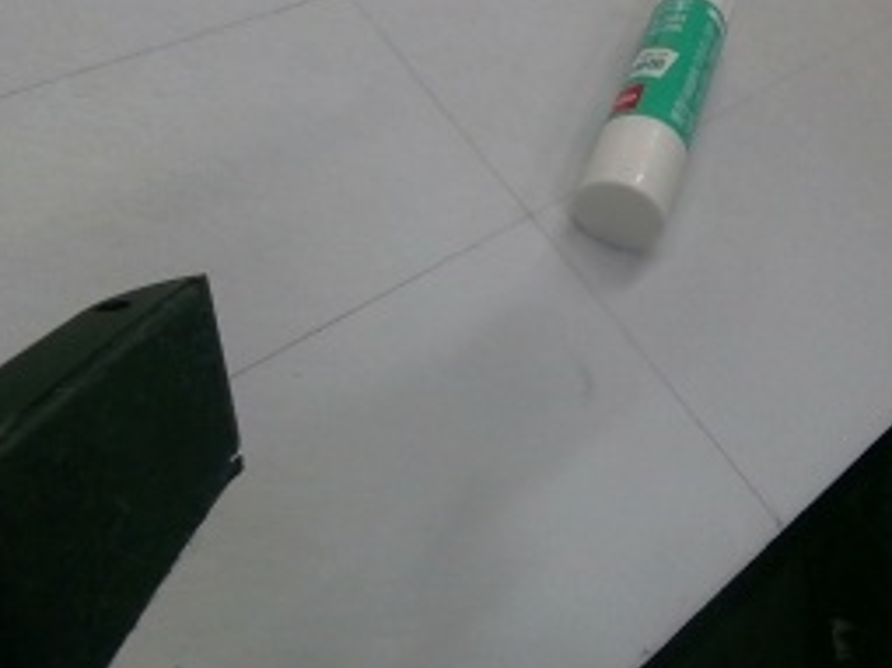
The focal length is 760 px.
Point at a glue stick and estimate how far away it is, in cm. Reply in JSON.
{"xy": [634, 166], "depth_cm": 19.7}
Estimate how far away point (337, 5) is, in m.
0.22
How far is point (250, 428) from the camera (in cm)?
16.8
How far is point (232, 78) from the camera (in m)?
0.20
